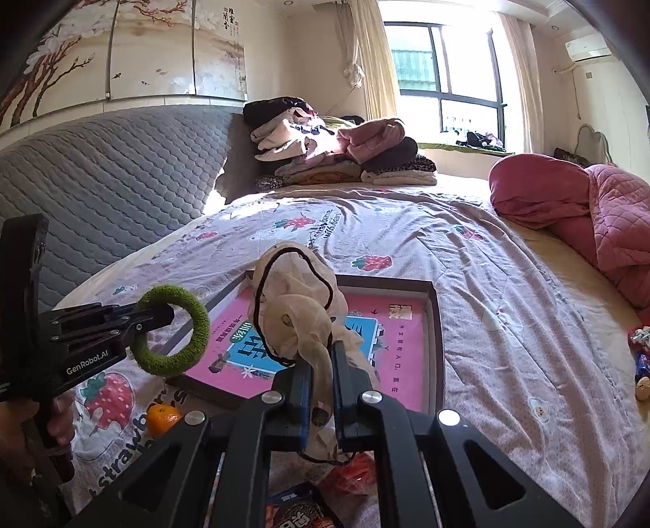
[INFO] the beige sheer scrunchie at (x=301, y=313) distance to camera: 12 centimetres.
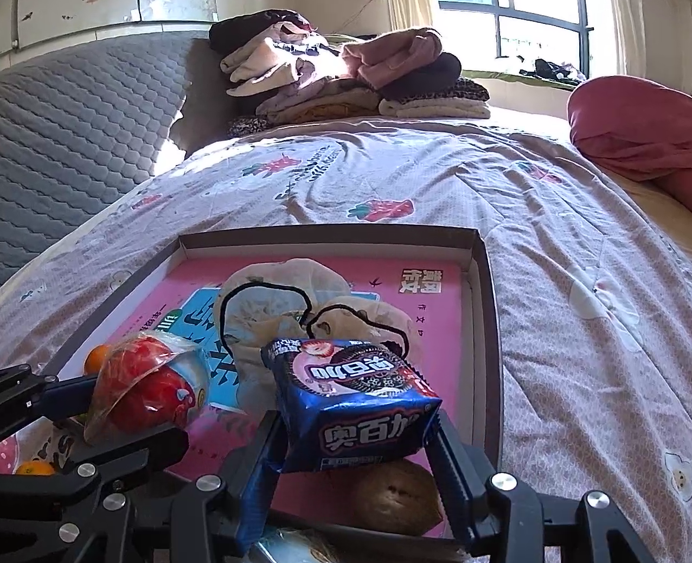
[INFO] the spot at pixel (x=229, y=110) distance to camera: 120 centimetres.
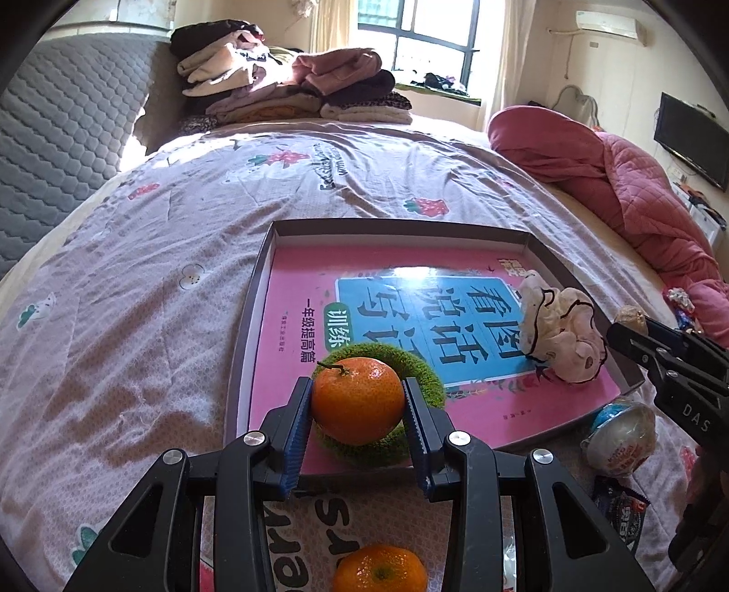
[INFO] the tangerine at (x=358, y=401) distance to camera: 10 centimetres.
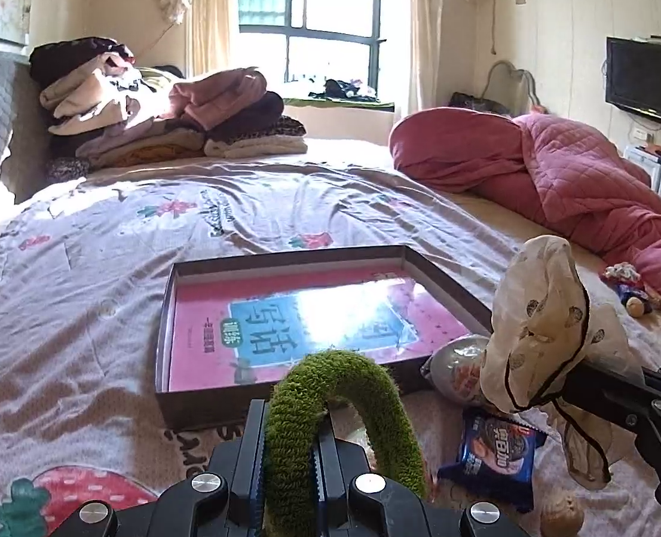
[INFO] the walnut-like ball at (x=562, y=516) distance to camera: 15 centimetres.
